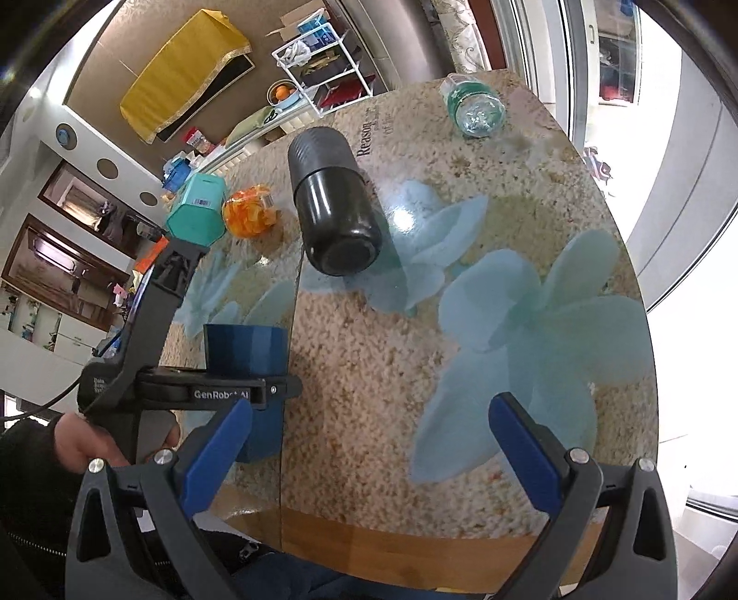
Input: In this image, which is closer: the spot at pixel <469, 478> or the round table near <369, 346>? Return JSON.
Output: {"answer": "spot at pixel <469, 478>"}
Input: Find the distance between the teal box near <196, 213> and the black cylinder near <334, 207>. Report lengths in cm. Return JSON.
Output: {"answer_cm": 28.6}
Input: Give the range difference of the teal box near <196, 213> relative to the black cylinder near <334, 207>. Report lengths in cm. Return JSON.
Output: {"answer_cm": 13.8}
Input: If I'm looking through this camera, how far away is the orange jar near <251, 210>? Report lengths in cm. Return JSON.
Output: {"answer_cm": 31.4}
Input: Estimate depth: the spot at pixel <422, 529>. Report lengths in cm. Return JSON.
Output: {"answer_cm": 16.5}
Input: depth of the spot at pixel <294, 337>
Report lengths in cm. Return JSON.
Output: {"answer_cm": 27.3}
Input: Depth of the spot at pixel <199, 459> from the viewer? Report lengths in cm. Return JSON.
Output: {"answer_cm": 6.6}
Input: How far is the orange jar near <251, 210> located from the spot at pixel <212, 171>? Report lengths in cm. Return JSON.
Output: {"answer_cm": 193.6}
